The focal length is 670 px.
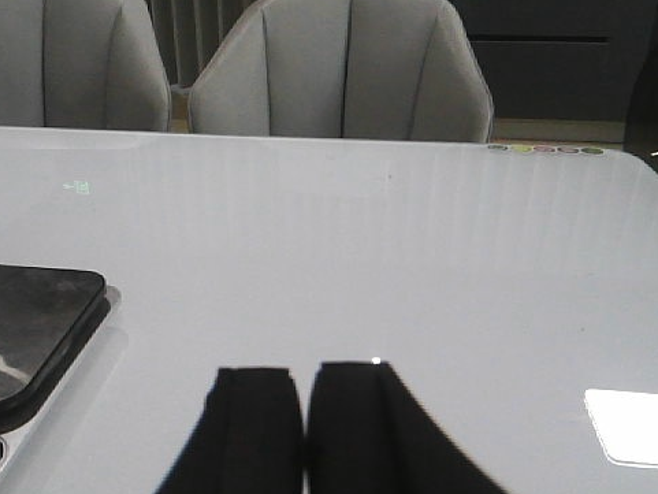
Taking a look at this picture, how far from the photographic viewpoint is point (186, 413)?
38.9 centimetres

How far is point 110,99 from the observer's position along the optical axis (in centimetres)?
109.7

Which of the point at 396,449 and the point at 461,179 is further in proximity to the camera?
the point at 461,179

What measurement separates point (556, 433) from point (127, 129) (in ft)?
2.884

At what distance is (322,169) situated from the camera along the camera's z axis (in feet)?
2.506

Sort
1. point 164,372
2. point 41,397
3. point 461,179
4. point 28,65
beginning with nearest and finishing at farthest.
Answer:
1. point 41,397
2. point 164,372
3. point 461,179
4. point 28,65

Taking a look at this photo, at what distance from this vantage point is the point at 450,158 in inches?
31.64

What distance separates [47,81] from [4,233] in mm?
642

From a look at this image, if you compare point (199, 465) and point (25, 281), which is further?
point (25, 281)

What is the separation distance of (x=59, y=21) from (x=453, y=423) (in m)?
1.018

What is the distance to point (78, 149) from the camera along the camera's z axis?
2.643ft

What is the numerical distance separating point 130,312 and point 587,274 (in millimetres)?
358

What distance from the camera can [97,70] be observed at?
110.5 centimetres

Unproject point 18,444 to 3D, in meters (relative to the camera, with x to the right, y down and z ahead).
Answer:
(-0.154, 0.098, 0.331)

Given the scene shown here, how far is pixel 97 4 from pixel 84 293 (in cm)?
83.0

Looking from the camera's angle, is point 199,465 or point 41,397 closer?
point 199,465

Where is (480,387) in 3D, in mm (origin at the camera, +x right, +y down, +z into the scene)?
(93, 86, 423)

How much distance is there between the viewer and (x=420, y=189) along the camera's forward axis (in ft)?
2.343

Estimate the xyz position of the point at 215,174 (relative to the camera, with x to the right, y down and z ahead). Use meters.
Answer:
(-0.126, -0.080, 0.739)

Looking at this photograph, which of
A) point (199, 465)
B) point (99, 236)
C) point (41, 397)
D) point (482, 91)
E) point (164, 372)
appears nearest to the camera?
point (199, 465)

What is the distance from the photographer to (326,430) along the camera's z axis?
0.101 metres

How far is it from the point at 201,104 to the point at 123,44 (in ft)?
0.560

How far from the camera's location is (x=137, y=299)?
501 mm
